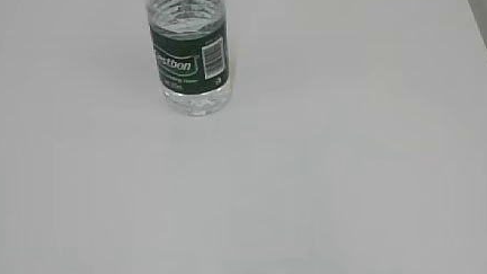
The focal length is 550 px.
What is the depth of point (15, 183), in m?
0.405
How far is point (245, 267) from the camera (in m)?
0.369
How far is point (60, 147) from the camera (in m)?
0.430
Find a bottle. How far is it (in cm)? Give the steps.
Pixel: (189, 41)
Opposite edges: (151, 39), (227, 32)
Span in the image = sqrt((227 - 151)^2 + (39 - 32)^2) = 76 px
True span: about 5.5 cm
Distance = focal length * true span / span in the image = 550 * 5.5 / 76 = 39.8 cm
